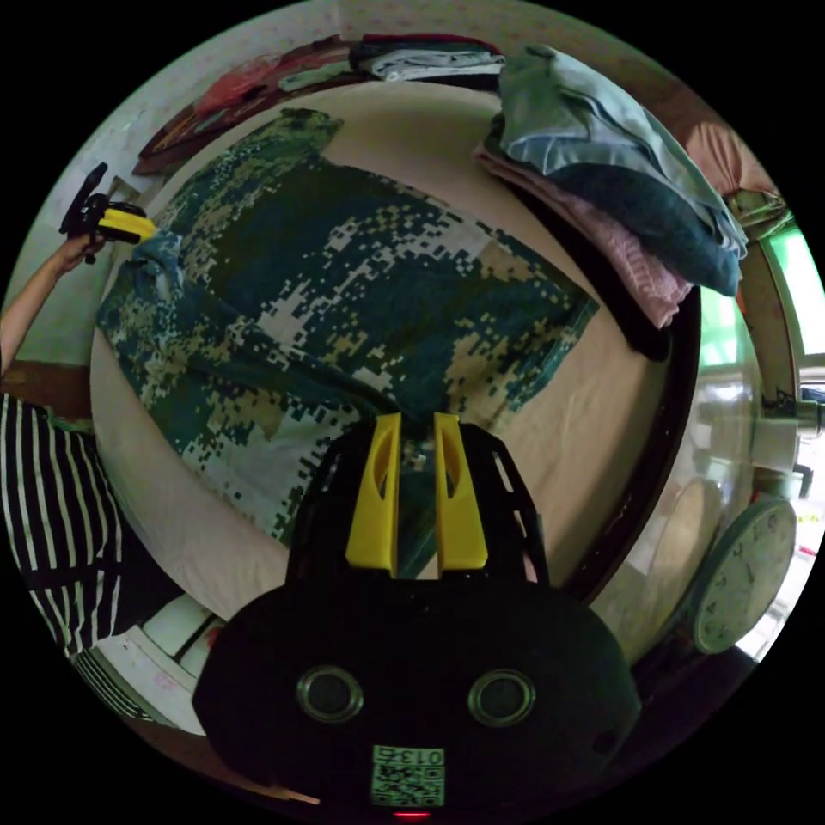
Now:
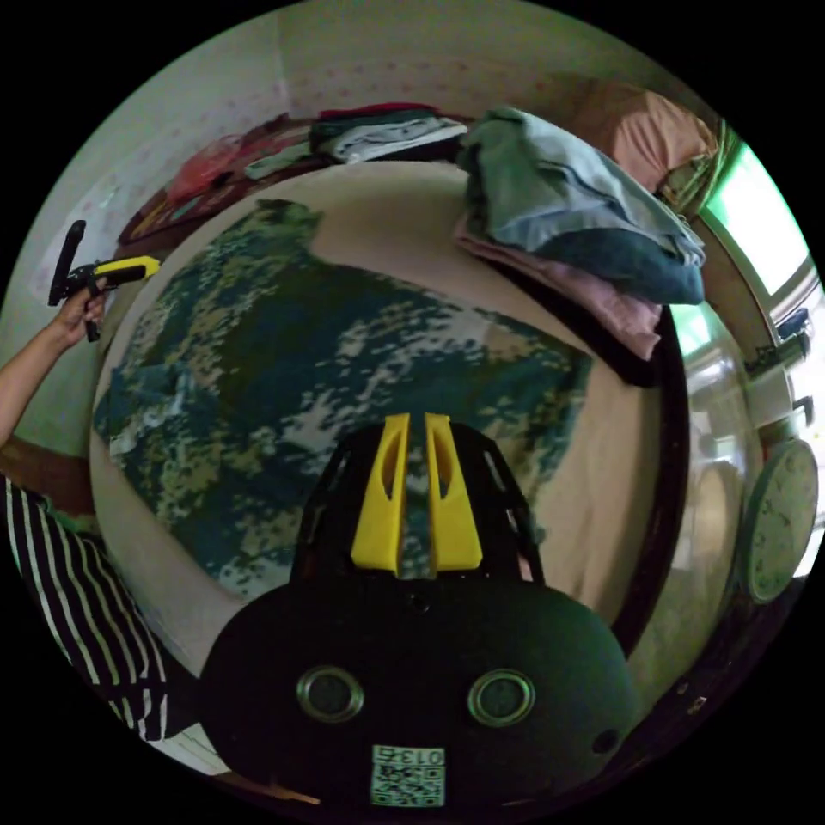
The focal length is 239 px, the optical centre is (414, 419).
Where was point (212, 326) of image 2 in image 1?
[215, 222]
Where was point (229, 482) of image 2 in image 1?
[203, 366]
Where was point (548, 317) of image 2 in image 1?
[559, 251]
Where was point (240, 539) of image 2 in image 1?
[207, 416]
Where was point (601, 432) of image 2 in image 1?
[588, 383]
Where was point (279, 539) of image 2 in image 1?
[239, 417]
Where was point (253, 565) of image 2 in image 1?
[214, 442]
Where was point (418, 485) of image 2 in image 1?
[374, 382]
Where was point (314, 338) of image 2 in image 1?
[306, 232]
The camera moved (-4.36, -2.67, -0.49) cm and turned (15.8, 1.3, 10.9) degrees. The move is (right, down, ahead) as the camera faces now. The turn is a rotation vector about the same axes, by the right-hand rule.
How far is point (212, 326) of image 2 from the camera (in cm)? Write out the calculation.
Match in image 1: (215, 222)
Lens distortion: too large to triangulate
Depth by eye ≈ 25.6 cm
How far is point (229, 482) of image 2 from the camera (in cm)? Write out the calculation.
Match in image 1: (203, 366)
Lens distortion: too large to triangulate
Depth by eye ≈ 20.6 cm
